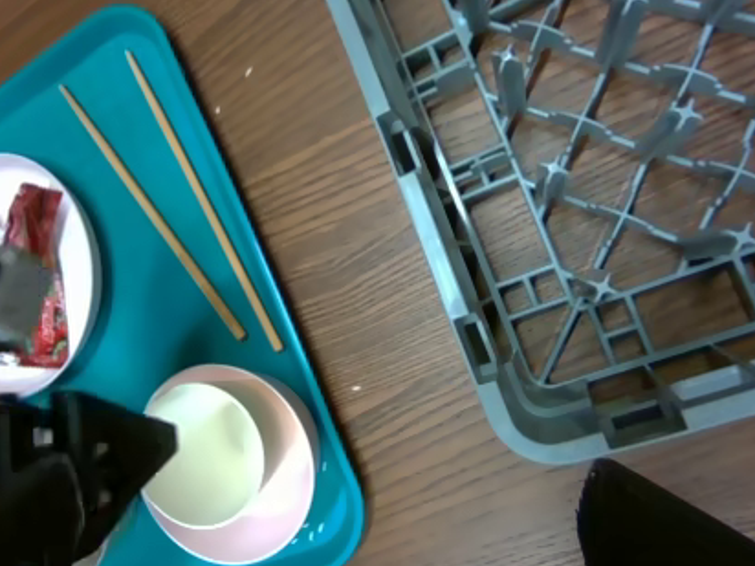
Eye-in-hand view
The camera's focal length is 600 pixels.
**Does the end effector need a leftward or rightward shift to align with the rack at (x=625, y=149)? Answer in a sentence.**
To line up with the rack at (x=625, y=149), the gripper must shift right.

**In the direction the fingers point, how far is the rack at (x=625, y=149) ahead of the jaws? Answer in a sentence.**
The remaining forward travel before the fingers are even with the rack at (x=625, y=149) is 24.5 cm.

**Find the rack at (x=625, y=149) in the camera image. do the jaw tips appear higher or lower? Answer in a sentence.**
The jaw tips are lower in the camera image.

